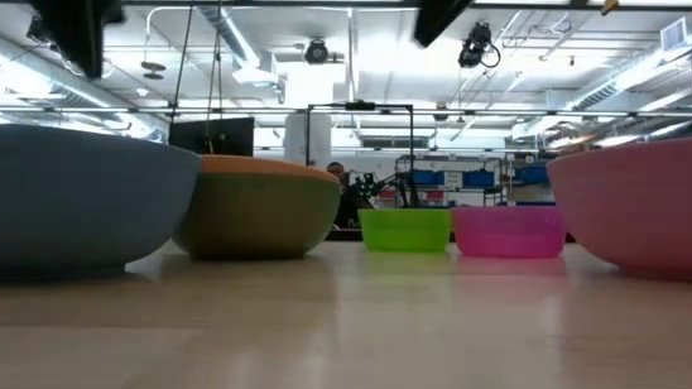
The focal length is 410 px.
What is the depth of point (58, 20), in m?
0.32
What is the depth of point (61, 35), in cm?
31.9
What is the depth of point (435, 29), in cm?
46.8
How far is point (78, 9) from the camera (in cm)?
32.0
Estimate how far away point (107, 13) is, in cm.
37.6
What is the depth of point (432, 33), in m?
0.47
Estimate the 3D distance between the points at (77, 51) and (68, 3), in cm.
3.6
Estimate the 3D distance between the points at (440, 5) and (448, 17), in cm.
5.2
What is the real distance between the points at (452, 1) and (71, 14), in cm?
33.2
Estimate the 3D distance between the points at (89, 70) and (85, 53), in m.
0.03
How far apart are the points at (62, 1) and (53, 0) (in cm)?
0.6
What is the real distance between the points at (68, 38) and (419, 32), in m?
0.31
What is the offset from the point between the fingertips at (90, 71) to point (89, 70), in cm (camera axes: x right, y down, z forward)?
-0.8, -0.4, 1.1
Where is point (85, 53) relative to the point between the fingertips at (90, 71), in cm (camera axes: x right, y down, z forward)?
0.8, -1.0, -1.8
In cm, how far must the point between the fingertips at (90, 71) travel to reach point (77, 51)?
2.3
